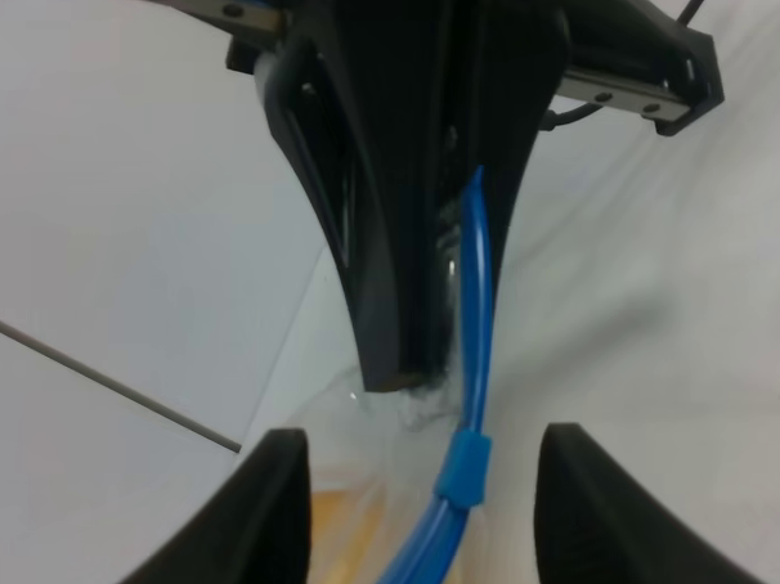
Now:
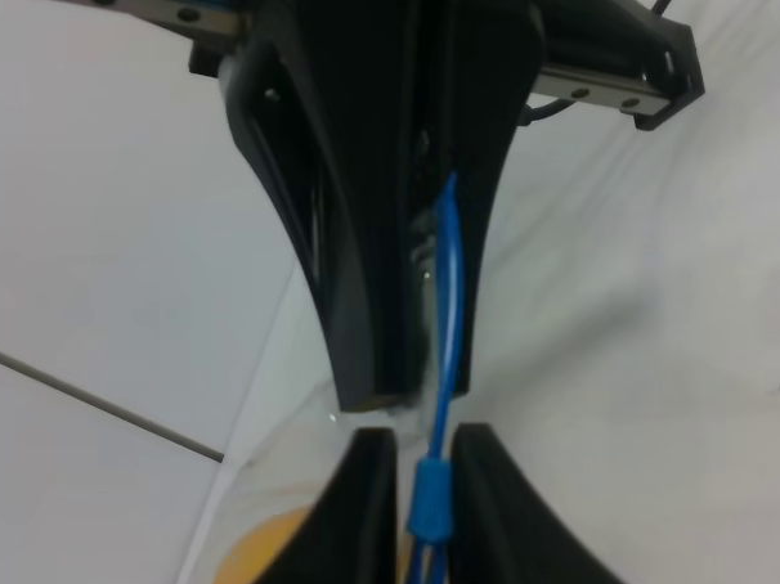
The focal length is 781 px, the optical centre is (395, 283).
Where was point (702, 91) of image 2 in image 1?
[721, 99]
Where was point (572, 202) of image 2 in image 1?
[591, 208]
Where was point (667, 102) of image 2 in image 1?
[687, 108]
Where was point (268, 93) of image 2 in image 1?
[305, 87]
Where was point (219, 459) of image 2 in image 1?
[236, 450]
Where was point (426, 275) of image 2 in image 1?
[451, 263]
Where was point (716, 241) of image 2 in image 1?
[731, 249]
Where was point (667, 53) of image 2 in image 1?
[688, 61]
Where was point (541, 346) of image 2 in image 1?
[556, 347]
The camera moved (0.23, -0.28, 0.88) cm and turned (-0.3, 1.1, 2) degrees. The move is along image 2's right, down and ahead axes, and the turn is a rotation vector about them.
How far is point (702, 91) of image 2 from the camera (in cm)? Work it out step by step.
Same point in image 1: (721, 99)
Lens distortion: small
With the camera's turn undone = (721, 99) rotated by (0.3, -1.1, -2) degrees = (697, 85)
Disparity in y = 85 - 91 = -6 px, too small to triangulate
Depth by eye: about 18.3 cm
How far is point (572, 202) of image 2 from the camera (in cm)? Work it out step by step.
Same point in image 1: (591, 208)
Lens distortion: small
With the camera's turn undone = (591, 208) rotated by (0.3, -1.1, -2) degrees = (572, 198)
Disparity in y = 198 - 202 = -4 px, too small to triangulate
Depth by eye: about 33.6 cm
